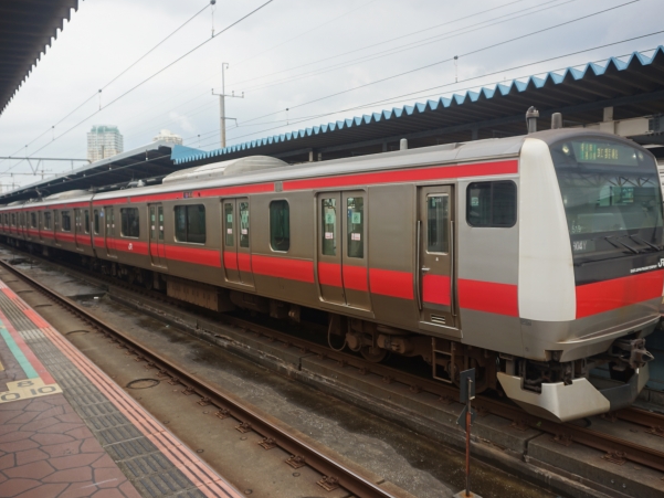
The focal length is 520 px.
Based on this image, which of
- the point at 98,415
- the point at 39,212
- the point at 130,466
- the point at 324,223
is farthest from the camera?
the point at 39,212

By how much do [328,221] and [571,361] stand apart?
3571 mm

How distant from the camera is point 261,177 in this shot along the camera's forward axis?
8789mm

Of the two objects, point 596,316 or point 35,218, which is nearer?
point 596,316

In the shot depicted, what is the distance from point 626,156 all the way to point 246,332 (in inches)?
281

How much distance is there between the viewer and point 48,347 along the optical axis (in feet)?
29.8

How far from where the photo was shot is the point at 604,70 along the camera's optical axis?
291 inches

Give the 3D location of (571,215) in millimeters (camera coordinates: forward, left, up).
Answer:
(5046, -2284, 316)

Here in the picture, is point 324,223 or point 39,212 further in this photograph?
point 39,212

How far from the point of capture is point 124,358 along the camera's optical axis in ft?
29.8

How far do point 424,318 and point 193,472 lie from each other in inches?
117

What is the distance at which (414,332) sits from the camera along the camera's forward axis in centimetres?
683

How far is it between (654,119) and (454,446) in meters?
5.91

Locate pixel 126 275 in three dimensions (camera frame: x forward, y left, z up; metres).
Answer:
(16.34, 6.52, -0.84)

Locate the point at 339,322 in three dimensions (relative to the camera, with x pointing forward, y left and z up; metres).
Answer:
(8.09, -0.12, -1.15)

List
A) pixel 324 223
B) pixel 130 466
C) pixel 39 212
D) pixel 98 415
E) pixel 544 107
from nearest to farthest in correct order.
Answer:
pixel 130 466
pixel 98 415
pixel 324 223
pixel 544 107
pixel 39 212

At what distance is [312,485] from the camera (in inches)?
195

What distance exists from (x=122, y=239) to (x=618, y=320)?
1269 centimetres

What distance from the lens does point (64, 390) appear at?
679cm

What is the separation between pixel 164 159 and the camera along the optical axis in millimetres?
21051

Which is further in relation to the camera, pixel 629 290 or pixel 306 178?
pixel 306 178

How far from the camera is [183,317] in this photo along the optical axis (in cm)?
1198

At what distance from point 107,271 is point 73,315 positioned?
5.35m
